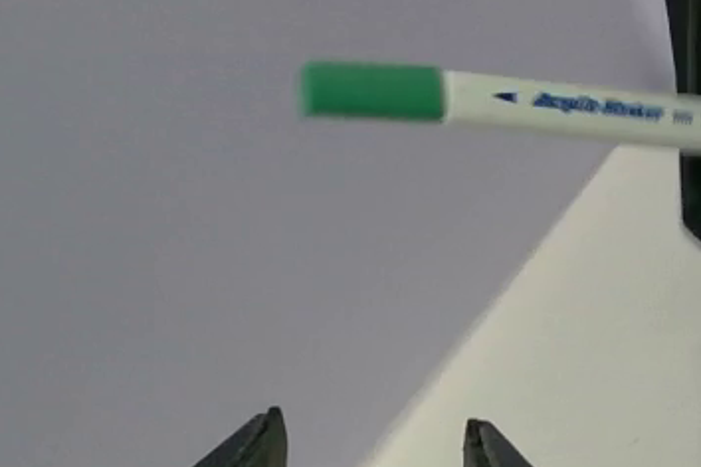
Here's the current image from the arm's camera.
### Fingertips to the green cap located at (339, 90), what's the distance? Answer in cm. Roughly is fine. Spell it out.
seven centimetres

